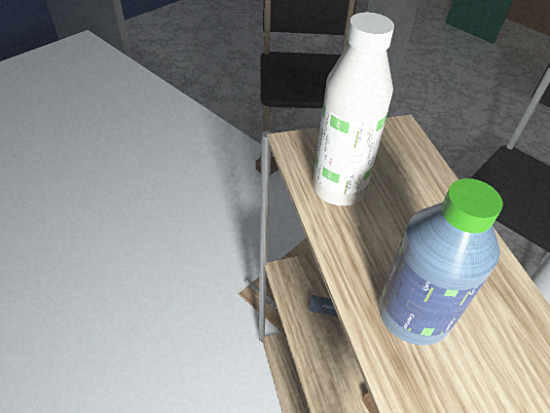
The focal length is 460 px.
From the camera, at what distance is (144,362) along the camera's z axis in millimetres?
782

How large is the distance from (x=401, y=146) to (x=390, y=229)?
0.376ft

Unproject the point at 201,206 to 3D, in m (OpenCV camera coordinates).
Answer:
(-0.158, 0.000, 1.025)

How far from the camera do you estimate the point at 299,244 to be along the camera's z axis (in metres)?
0.960

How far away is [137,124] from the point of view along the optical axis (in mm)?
1204

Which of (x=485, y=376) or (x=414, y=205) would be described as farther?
(x=414, y=205)

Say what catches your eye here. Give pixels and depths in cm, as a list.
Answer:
- bottle (441, 263): 26.0 cm

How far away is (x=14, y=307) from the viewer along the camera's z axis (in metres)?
0.847

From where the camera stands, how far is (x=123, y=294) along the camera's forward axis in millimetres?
870

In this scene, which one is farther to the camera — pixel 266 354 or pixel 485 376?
pixel 266 354

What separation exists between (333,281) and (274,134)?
0.181 m

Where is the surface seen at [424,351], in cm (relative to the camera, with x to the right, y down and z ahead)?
(10.7, 10.3, 32.0)

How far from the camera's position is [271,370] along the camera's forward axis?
2.523 ft

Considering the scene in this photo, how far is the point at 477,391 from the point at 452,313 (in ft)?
0.204

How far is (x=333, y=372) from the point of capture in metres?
0.539

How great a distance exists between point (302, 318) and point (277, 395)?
229mm

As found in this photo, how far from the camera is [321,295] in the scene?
24.00 inches
